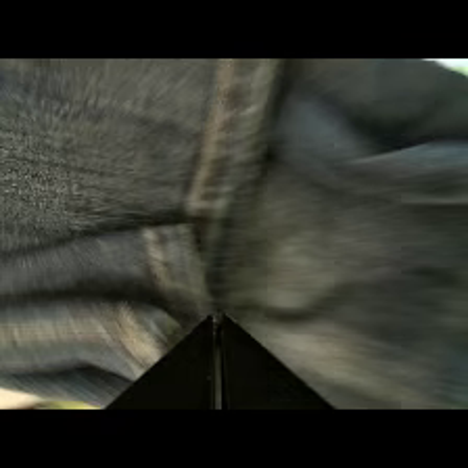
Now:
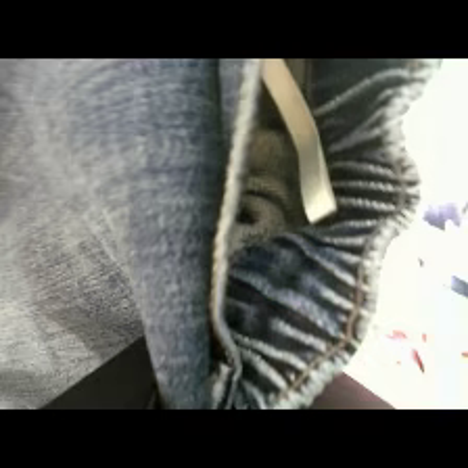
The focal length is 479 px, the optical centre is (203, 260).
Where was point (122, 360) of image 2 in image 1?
on the gripper
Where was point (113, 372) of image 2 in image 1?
on the gripper
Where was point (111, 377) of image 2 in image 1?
on the gripper
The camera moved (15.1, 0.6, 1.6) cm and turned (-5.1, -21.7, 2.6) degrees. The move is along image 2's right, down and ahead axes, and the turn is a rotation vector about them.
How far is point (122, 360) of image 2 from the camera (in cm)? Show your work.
Match in image 1: it moves with the camera, so can't triangulate
Depth by eye ≈ 12.2 cm
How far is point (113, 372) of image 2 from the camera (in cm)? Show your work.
Match in image 1: it moves with the camera, so can't triangulate
Depth by eye ≈ 11.5 cm
